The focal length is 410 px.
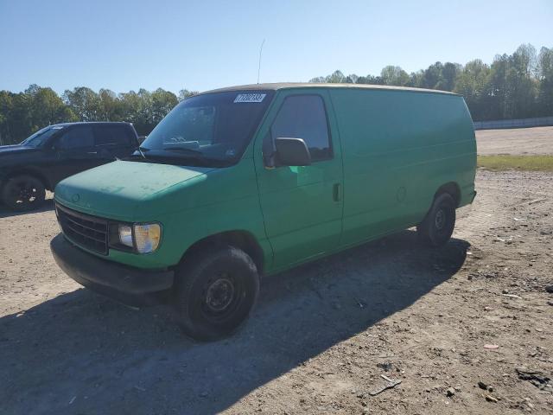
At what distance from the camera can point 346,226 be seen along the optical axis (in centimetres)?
452

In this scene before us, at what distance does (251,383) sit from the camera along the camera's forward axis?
3.07 meters

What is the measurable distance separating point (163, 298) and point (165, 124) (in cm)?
210

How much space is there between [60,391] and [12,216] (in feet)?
24.3

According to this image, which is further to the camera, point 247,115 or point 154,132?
point 154,132

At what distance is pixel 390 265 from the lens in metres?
5.43

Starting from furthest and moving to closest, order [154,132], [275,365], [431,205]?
[431,205], [154,132], [275,365]

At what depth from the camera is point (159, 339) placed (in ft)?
12.2

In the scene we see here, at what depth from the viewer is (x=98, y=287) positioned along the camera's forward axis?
3391 mm

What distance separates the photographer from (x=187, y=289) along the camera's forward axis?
331 cm

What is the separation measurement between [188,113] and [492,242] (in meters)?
4.89

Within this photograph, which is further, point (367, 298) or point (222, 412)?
point (367, 298)

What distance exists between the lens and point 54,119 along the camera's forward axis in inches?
2918

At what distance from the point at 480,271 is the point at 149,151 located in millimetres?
4205

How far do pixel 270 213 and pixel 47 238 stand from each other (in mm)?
5150

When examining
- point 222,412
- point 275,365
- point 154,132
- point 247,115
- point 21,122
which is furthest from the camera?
point 21,122

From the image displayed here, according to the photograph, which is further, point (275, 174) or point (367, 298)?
point (367, 298)

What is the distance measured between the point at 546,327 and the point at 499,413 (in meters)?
1.46

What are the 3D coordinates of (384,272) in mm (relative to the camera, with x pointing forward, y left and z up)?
(5191, -1370, -824)

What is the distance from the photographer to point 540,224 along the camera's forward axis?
7051 millimetres

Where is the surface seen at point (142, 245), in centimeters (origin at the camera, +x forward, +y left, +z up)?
(313, 102, -29)

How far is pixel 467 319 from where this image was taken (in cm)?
394

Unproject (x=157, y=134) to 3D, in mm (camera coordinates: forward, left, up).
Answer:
(4492, 1299, 798)
